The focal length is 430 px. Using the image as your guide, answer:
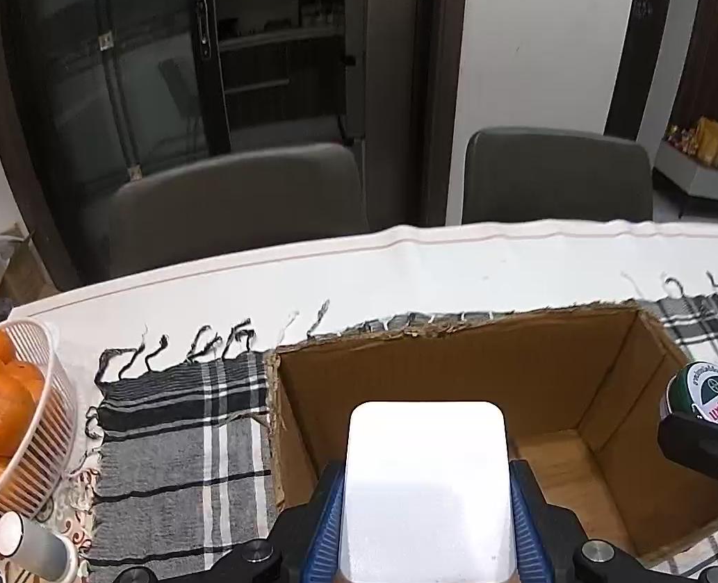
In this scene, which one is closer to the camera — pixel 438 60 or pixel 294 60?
pixel 438 60

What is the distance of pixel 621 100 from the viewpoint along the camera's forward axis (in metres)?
2.508

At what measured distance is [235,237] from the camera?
1.877ft

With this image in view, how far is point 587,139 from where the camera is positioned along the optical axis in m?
0.614

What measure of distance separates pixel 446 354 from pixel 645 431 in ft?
0.508

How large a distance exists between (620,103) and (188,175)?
3.169 metres

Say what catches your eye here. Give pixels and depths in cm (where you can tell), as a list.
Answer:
- open cardboard box (577, 371): 26.1 cm
- white cylinder (35, 548)
- white plug adapter (428, 489): 9.7 cm
- tin (713, 399): 11.6 cm

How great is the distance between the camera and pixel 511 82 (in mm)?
1212

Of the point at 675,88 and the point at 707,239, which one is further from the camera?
the point at 675,88

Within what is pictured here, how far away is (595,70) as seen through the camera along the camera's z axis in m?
1.178

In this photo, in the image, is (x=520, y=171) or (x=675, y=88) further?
(x=675, y=88)

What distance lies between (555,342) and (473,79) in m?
1.219

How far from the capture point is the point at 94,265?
5.110 feet

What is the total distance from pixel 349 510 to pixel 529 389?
207 millimetres

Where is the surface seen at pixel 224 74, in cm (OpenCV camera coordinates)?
(-103.3, -162.3, 276.4)

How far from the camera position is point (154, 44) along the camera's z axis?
1081 millimetres

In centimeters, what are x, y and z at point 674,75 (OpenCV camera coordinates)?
(186.2, -149.4, 190.3)

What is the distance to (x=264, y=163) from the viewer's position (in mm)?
546
